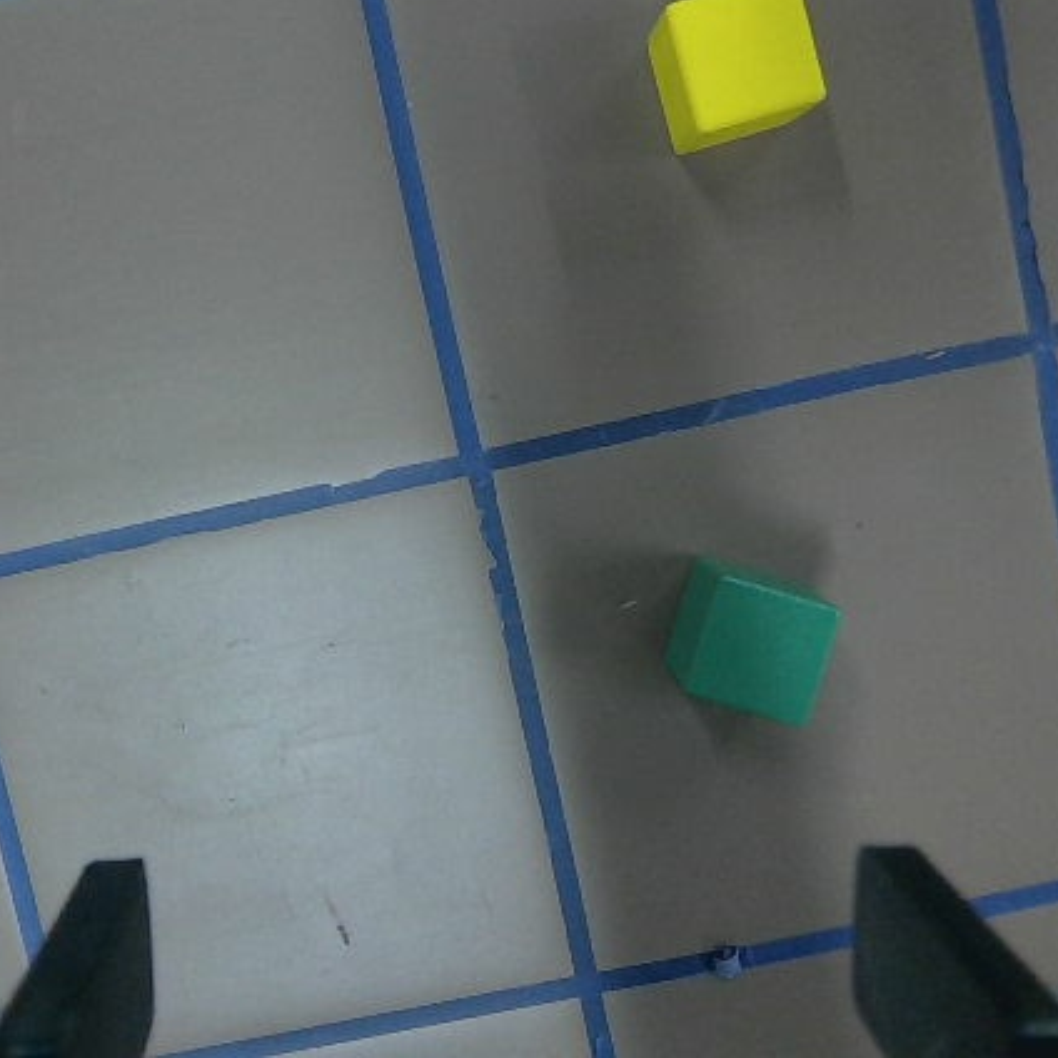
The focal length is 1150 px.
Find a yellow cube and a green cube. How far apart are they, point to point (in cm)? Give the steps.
Yellow cube: pixel (732, 48), depth ≈ 42.9 cm
Green cube: pixel (754, 635), depth ≈ 45.3 cm
Difference in the image plane ≈ 22.2 cm
Depth difference = 45.3 − 42.9 = 2.4 cm
Straight-line distance = √(difference in the image plane² + depth difference²) = √(22.2² + 2.4²) = 22.3 cm
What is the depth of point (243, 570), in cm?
50.2
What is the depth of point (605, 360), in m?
0.488
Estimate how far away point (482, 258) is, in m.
0.486
